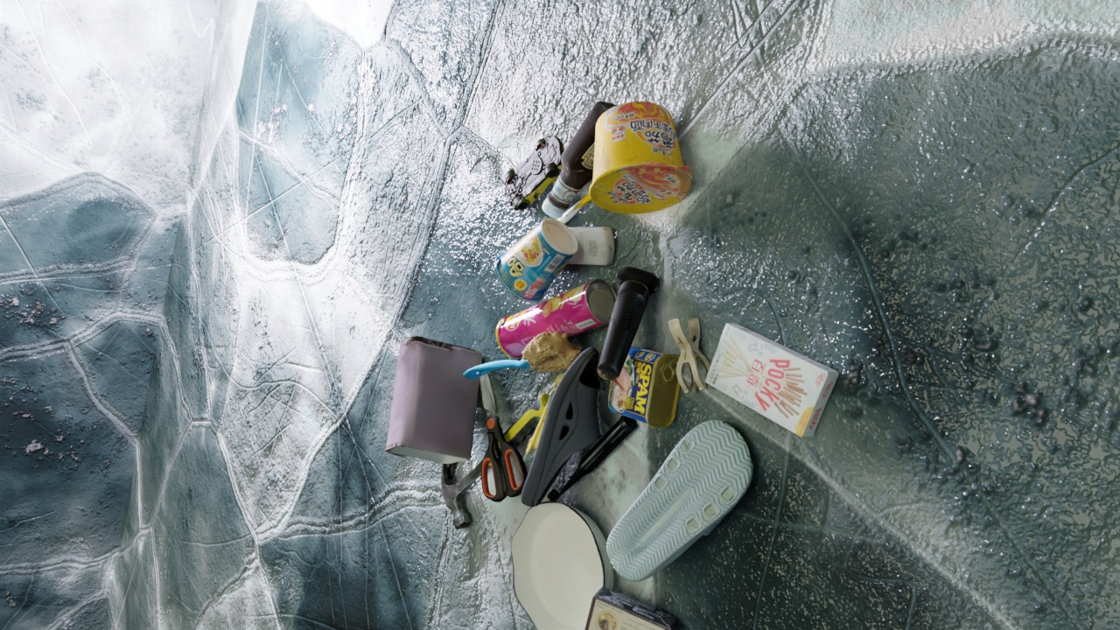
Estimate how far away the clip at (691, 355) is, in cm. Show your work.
Endpoints: (678, 319), (689, 392)
Real size ≈ 9.9 cm
Apparent size = √((689 - 678)² + (392 - 319)²) = 74 px
Focal length ≈ 800 px
Distance from the camera = focal length × real size / apparent size = 800 × 9.9 / 74 = 107.0 cm
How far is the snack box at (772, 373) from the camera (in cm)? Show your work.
Endpoints: (714, 353), (824, 407)
Real size ≈ 15.1 cm
Apparent size = √((824 - 714)² + (407 - 353)²) = 123 px
Distance from the camera = focal length × real size / apparent size = 800 × 15.1 / 123 = 98.2 cm
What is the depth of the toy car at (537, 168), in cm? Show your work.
Endpoints: (508, 198), (563, 144)
Real size ≈ 12.6 cm
Apparent size = √((563 - 508)² + (198 - 144)²) = 77 px
Distance from the camera = focal length × real size / apparent size = 800 × 12.6 / 77 = 130.9 cm
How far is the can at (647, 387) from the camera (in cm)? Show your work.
Endpoints: (649, 350), (649, 426)
Real size ≈ 10.6 cm
Apparent size = 426 - 350 = 76 px
Distance from the camera = focal length × real size / apparent size = 800 × 10.6 / 76 = 111.6 cm
